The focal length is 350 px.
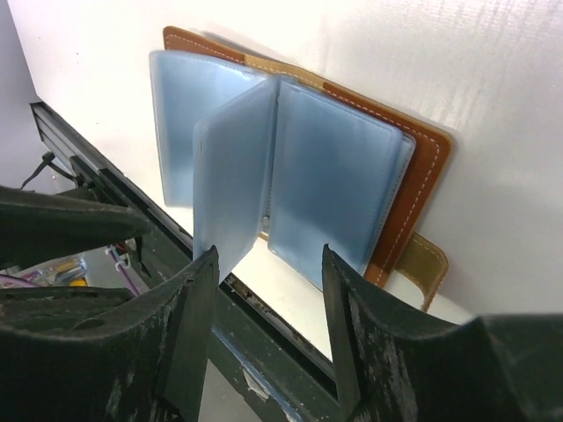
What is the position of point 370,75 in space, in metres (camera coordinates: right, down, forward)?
(0.032, -0.051, 0.128)

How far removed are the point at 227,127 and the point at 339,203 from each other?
56 millimetres

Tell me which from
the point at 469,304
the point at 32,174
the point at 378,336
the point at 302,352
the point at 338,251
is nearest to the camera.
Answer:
the point at 378,336

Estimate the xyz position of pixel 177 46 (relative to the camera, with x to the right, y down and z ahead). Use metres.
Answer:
(-0.059, -0.093, 0.191)

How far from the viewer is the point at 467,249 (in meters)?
0.12

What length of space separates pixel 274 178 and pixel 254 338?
168 mm

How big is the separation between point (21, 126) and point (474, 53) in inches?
28.64

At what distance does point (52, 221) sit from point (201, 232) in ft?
0.17

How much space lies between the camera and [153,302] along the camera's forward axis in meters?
0.09

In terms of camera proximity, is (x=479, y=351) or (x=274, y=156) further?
(x=274, y=156)

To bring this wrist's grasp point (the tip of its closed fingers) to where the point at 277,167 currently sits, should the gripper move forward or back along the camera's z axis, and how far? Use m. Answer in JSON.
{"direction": "forward", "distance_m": 0.019}

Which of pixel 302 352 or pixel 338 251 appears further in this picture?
pixel 302 352

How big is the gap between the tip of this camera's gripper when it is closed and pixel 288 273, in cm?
6.7

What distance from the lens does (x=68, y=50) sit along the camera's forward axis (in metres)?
0.36

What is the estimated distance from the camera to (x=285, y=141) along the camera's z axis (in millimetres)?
158

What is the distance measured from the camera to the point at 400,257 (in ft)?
0.47

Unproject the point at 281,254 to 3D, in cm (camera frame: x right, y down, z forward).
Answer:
(-0.1, 2.3, 19.2)

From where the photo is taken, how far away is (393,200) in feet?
0.43

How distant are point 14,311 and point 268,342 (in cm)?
20.0

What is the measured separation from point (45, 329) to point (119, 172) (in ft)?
1.04

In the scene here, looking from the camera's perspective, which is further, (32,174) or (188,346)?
(32,174)

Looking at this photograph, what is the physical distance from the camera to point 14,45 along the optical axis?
0.54m

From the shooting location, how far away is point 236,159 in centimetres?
14.2

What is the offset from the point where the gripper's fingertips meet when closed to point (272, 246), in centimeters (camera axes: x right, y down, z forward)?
(0.0, -0.1, 4.7)

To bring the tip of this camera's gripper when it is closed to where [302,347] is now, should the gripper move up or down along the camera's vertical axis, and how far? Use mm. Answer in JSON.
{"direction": "down", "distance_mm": 79}

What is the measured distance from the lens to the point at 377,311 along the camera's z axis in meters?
0.08

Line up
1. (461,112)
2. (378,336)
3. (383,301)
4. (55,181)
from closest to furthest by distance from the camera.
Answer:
(378,336) → (383,301) → (461,112) → (55,181)
